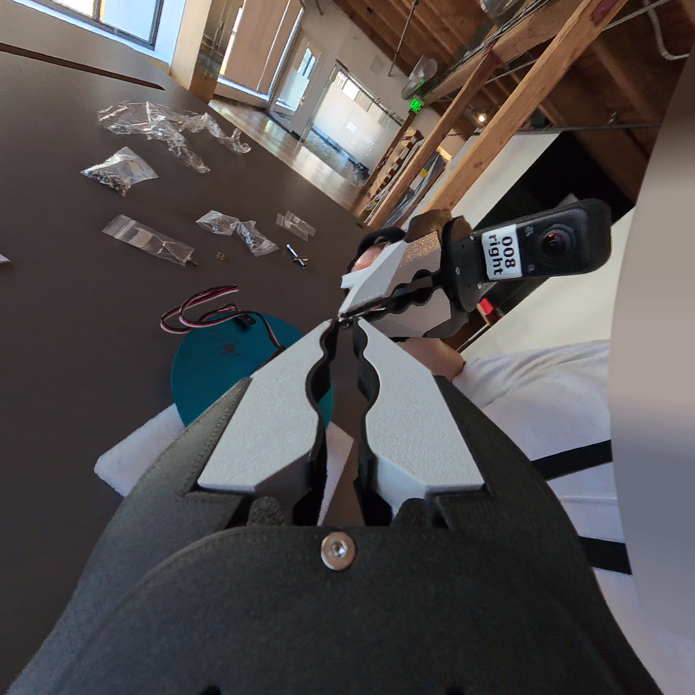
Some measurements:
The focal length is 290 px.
Looking at the spot at pixel <124, 603> and the dark table located at <56, 338>, what sits nearer the lens is the spot at pixel <124, 603>.
The distance from the camera to the teal disc located at <218, 361> is 20.0 cm.
Between the spot at pixel <614, 27> and the spot at pixel <531, 88>, the lens is nearest to the spot at pixel <531, 88>.
From where the picture was taken, the spot at pixel <483, 239> is about 24.1 cm away.
Between the spot at pixel <149, 37> and the spot at pixel <196, 569>, the one that comes first in depth is the spot at pixel <196, 569>.
The depth at the spot at pixel <468, 224> is 23.4 cm.
